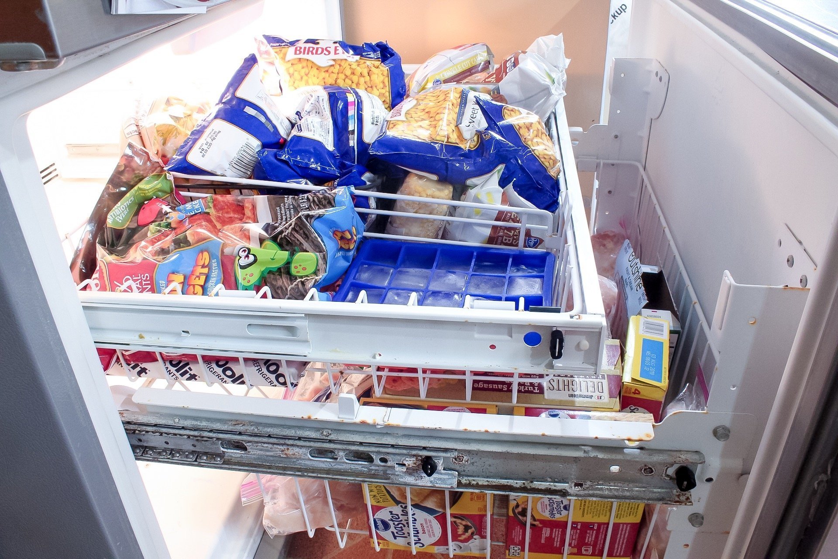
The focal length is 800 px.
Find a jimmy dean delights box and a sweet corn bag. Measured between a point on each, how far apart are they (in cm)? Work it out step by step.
Jimmy dean delights box: pixel (527, 388), depth ≈ 85.9 cm
Sweet corn bag: pixel (472, 143), depth ≈ 94.1 cm
Offset across the image ≈ 28.4 cm
Depth offset = 94.1 − 85.9 = 8.2 cm
Total distance = √(offset across the image² + depth offset²) = √(28.4² + 8.2²) = 29.6 cm
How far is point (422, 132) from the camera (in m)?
0.93
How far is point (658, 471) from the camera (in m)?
0.74
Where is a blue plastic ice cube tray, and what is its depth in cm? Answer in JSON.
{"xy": [447, 274], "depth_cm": 88.2}
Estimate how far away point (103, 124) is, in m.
1.03
